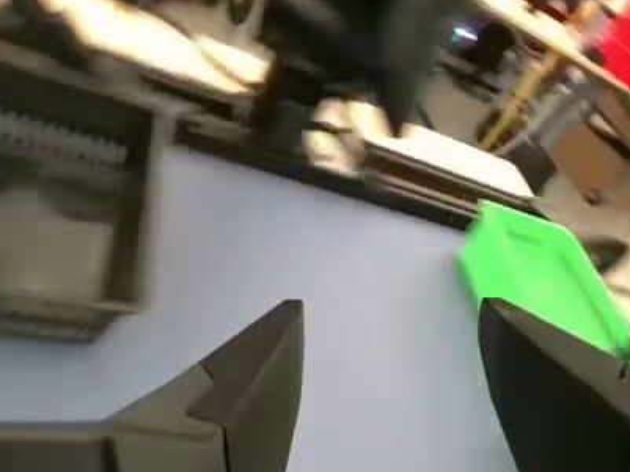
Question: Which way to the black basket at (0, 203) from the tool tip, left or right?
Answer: left

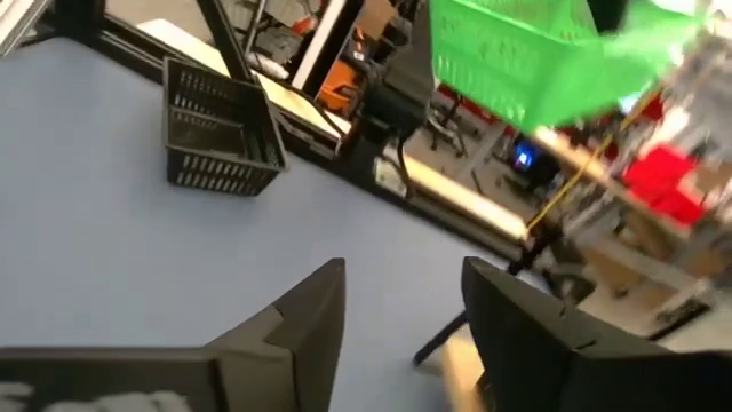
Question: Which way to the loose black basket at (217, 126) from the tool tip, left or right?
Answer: left

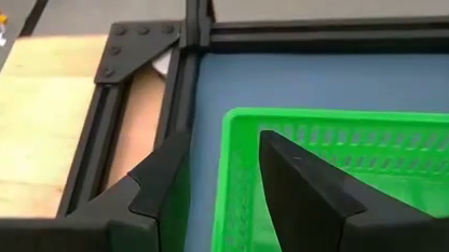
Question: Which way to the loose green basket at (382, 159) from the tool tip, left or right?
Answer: right

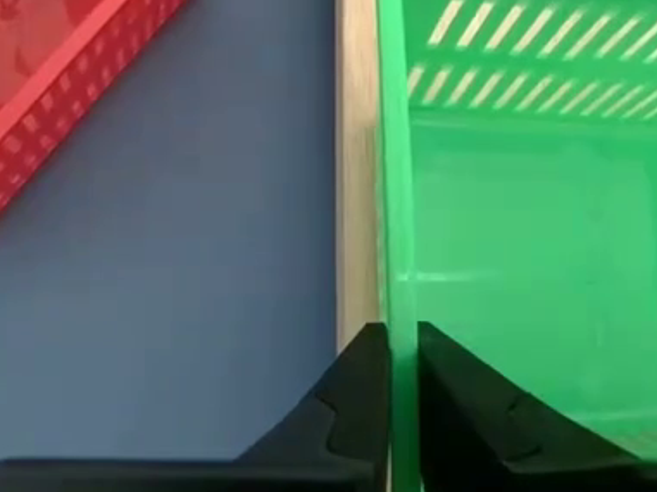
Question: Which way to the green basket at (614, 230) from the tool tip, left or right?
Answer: right

